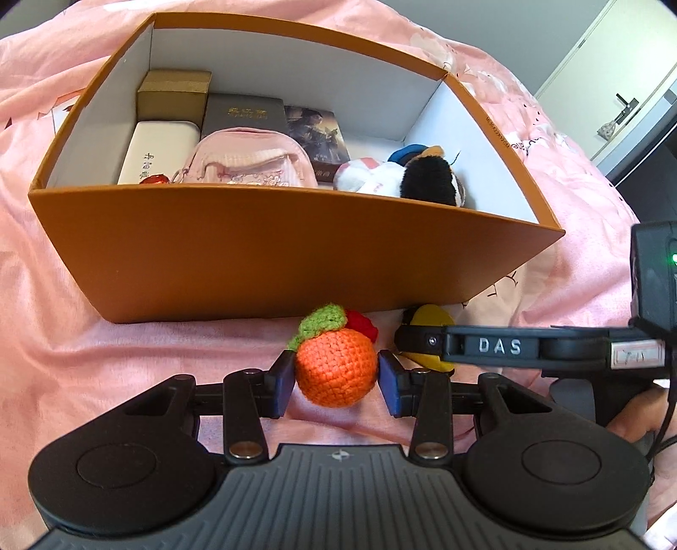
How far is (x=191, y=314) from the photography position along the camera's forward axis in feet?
0.540

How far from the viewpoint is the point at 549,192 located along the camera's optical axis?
30.5cm

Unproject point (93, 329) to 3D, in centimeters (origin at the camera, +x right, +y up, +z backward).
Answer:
(-14.6, -2.8, -14.4)

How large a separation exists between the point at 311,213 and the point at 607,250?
319mm

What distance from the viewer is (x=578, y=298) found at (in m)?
0.256

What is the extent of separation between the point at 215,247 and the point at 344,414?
4.84 inches

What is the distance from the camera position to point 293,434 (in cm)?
15.9

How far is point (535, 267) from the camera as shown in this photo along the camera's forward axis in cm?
29.6

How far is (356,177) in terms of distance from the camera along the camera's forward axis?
0.199 meters

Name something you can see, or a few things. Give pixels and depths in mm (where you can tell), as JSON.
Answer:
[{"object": "yellow case", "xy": [430, 322]}, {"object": "orange box", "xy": [271, 258], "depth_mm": 134}, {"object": "white case", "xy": [159, 152], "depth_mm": 190}, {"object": "pink mini backpack", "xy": [250, 163], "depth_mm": 173}, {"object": "grey book", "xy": [246, 114], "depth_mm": 233}, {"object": "picture box", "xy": [317, 136], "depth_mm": 268}]

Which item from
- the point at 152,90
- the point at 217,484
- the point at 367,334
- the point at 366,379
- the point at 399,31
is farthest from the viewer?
the point at 399,31

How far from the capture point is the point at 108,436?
52 millimetres

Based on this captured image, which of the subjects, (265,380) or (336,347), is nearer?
(265,380)

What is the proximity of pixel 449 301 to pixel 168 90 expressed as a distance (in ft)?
0.955

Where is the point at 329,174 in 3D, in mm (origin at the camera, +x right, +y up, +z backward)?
(-9, 94, -263)

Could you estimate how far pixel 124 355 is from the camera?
143 millimetres

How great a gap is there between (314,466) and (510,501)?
1.54 inches

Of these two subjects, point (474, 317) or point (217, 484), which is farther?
point (474, 317)
